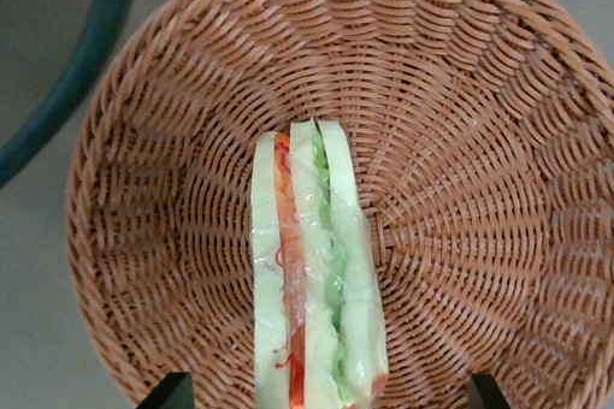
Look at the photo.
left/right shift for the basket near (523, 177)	3.8 in right
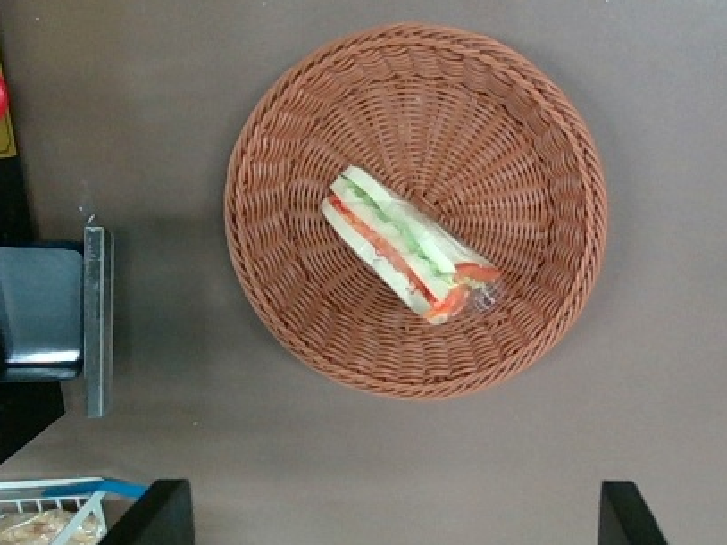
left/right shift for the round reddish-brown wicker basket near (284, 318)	4.8 in left
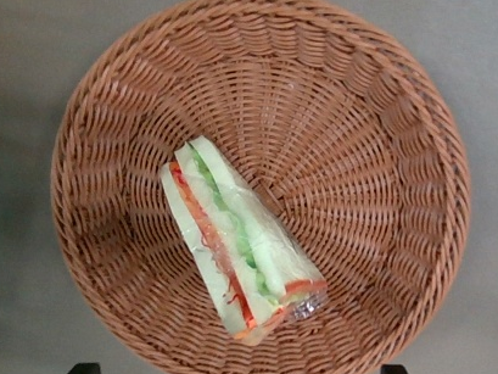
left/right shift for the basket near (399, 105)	3.6 in right
